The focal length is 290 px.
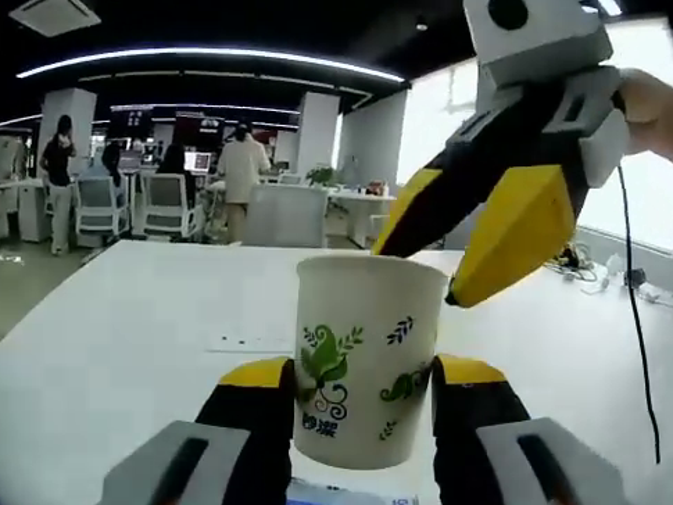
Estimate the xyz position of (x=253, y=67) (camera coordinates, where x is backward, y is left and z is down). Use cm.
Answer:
(-440.0, 159.9, -330.4)

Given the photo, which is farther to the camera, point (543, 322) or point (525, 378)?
point (543, 322)

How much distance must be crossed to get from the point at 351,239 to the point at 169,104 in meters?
4.601

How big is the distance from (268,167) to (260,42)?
218.7cm

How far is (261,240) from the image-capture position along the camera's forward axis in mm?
1611

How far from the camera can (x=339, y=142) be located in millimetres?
6377

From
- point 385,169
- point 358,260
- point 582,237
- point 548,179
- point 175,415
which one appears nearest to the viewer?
point 548,179

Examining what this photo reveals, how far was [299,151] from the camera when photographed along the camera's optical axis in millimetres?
5714

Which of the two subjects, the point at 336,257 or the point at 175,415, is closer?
the point at 336,257

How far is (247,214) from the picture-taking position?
1.604m

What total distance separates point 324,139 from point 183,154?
389.2 cm

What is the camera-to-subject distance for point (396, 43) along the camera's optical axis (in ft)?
10.193

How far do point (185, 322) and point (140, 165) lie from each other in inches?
126.95

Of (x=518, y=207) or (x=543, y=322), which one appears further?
(x=543, y=322)

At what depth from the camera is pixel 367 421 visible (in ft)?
0.288

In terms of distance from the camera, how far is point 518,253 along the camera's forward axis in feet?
0.221

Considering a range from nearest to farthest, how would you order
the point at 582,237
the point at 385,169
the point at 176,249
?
the point at 176,249 < the point at 582,237 < the point at 385,169

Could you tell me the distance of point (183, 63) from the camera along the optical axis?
390.6 cm

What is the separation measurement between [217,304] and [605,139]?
646 mm

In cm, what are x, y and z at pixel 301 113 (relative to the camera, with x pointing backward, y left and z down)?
(-556.0, 76.6, -286.3)

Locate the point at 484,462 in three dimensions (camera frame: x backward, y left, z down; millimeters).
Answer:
(-48, -32, 49)

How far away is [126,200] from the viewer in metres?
2.472

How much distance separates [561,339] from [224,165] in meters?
2.833
